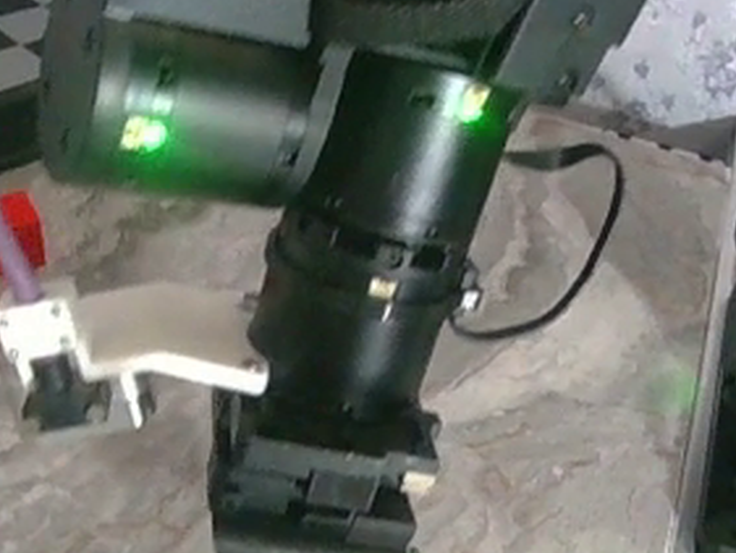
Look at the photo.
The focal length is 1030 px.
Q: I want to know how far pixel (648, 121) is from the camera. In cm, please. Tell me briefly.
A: Pixel (648, 121) sits about 77.8 centimeters away.
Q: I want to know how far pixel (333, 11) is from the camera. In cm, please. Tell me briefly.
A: Pixel (333, 11) sits about 23.1 centimeters away.
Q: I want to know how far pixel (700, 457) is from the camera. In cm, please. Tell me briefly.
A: Pixel (700, 457) sits about 47.7 centimeters away.
